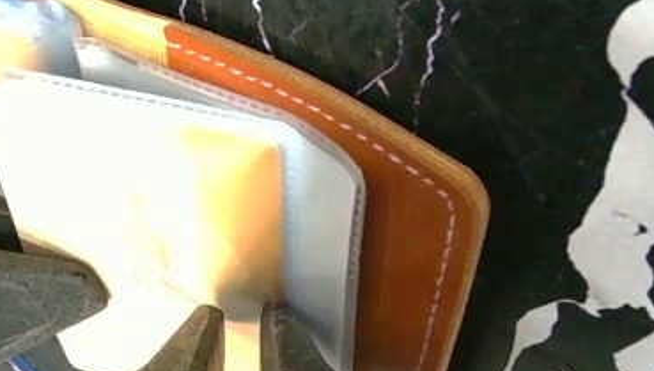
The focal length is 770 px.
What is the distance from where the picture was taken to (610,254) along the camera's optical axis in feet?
0.320

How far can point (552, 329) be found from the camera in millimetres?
111

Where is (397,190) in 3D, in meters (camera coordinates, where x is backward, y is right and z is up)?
(-0.107, 0.010, -0.001)

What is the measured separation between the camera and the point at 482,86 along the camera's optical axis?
0.314ft

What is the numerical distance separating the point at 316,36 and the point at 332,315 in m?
0.048

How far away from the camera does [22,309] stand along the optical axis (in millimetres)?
145

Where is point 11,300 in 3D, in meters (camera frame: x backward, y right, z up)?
(-0.143, -0.061, -0.022)

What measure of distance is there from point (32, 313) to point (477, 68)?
0.100 m

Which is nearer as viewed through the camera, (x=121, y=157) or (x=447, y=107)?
(x=447, y=107)

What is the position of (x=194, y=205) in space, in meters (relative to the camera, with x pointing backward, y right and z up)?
(-0.132, -0.023, -0.003)

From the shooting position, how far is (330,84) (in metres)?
0.112

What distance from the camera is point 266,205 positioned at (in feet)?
0.408

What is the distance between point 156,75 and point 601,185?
0.228ft

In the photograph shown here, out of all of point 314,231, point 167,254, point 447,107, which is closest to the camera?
point 447,107

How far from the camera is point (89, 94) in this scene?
0.126m

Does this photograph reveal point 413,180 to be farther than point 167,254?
No

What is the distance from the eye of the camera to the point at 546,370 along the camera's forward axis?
0.117m

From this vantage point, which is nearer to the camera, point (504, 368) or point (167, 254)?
point (504, 368)

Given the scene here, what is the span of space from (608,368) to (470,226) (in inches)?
1.16

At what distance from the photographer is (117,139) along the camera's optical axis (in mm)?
129

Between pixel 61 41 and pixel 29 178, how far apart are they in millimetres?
26

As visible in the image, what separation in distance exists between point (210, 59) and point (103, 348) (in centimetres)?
8.4

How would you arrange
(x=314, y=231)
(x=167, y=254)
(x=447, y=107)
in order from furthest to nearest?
(x=167, y=254) → (x=314, y=231) → (x=447, y=107)
